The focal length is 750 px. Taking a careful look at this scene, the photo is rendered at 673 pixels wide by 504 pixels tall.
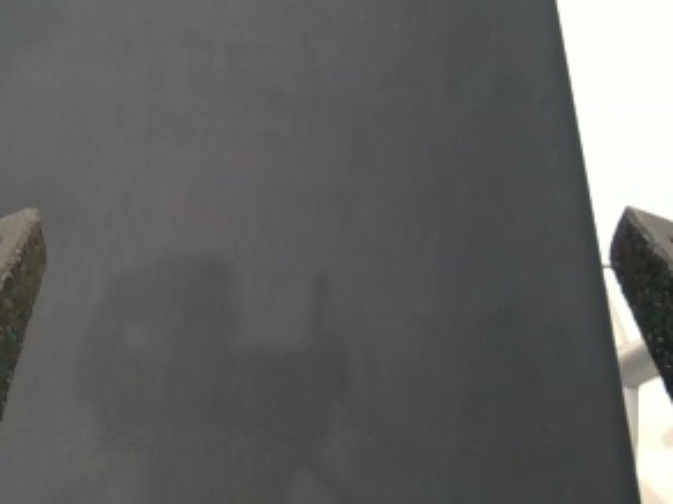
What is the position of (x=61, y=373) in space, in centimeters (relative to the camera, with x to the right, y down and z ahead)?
(-13.1, 5.8, 34.4)

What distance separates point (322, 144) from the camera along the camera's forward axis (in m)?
0.441

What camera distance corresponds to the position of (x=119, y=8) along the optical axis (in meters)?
0.446

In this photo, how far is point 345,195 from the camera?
1.409 ft

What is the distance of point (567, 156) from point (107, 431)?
12.70 inches

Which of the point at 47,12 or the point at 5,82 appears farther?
the point at 47,12

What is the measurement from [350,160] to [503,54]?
0.476 ft

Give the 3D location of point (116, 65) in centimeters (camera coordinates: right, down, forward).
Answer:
(-12.8, -10.8, 42.7)

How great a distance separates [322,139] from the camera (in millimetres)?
443

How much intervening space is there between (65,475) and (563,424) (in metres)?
0.252

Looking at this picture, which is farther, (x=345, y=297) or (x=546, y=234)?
(x=546, y=234)

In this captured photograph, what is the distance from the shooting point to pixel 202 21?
45.8 cm

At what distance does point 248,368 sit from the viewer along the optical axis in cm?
37.0

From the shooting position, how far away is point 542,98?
0.503 m

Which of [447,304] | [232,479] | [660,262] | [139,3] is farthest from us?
[139,3]

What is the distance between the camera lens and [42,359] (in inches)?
13.53

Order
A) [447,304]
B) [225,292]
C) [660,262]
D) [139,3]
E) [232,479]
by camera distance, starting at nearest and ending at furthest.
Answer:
1. [660,262]
2. [232,479]
3. [225,292]
4. [447,304]
5. [139,3]

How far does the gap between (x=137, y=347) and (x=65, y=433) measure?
52 millimetres

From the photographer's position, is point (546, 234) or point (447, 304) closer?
point (447, 304)

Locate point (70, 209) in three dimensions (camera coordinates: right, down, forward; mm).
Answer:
(-139, -22, 381)

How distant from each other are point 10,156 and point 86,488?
179 millimetres

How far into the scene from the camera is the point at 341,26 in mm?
485

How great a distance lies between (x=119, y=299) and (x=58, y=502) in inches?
3.96
